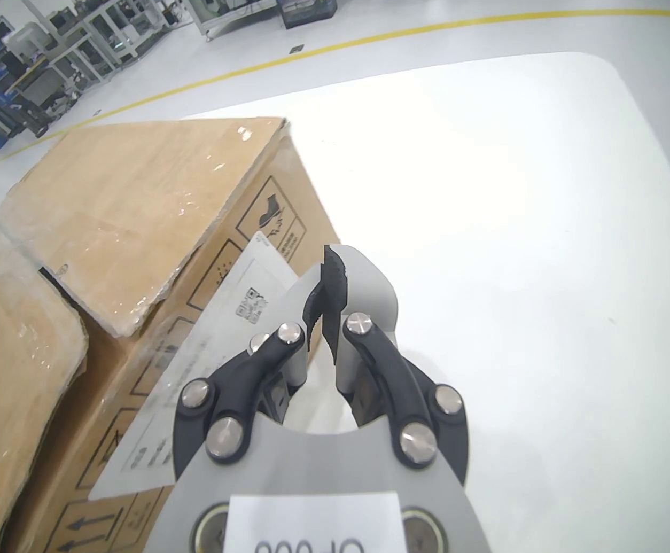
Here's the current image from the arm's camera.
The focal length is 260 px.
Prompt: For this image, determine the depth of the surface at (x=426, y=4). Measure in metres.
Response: 1.726 m

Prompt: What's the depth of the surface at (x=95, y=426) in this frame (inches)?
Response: 3.2 in

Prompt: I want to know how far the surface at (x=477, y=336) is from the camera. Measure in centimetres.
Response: 20.2 cm

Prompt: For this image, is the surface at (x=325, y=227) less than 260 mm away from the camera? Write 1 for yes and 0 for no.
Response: 1

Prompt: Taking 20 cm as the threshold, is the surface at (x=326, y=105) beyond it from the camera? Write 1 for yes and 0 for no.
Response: 1

